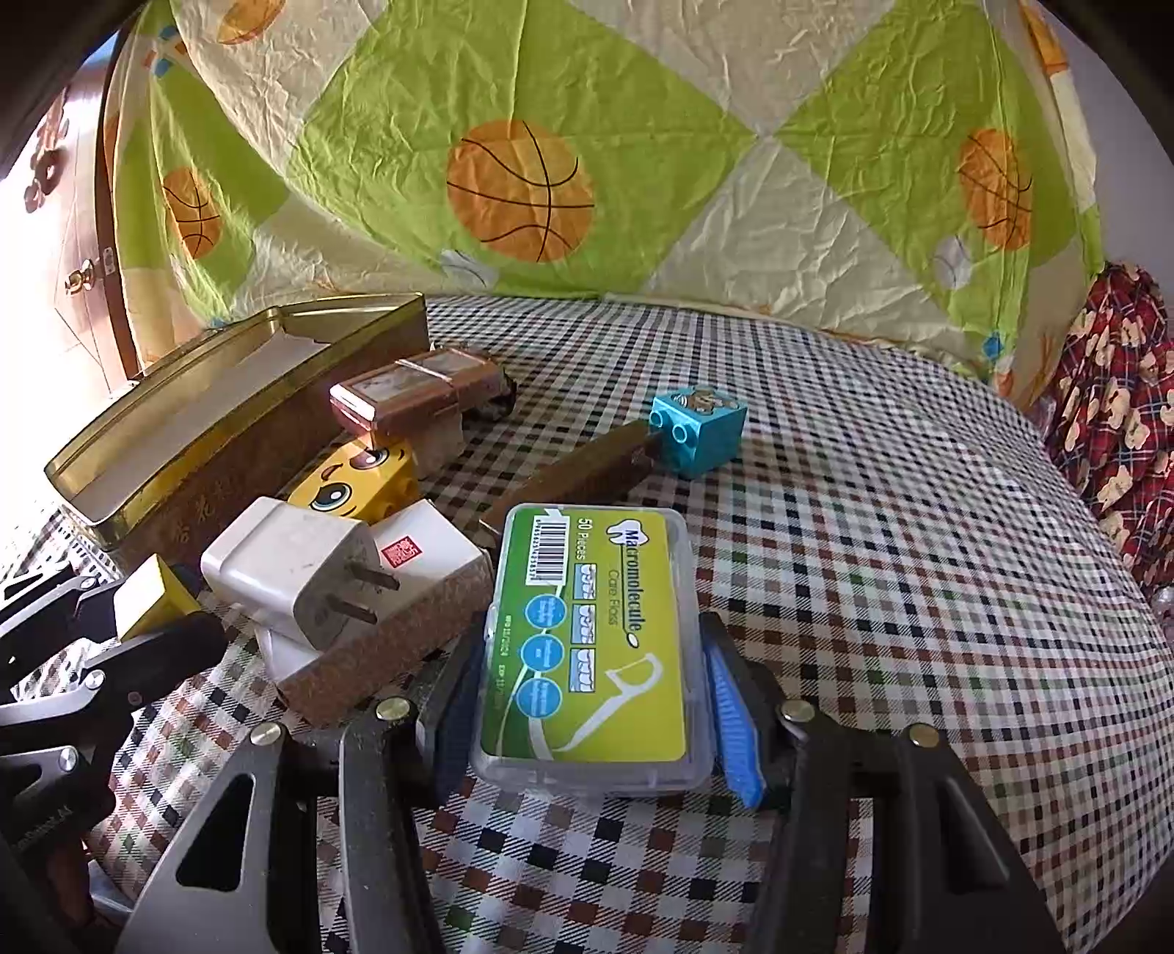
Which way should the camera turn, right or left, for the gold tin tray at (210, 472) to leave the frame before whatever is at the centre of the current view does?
right

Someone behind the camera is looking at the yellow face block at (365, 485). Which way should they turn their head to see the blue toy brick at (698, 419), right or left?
right

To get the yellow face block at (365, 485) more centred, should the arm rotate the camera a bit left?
yes

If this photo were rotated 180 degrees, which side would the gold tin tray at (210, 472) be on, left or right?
right

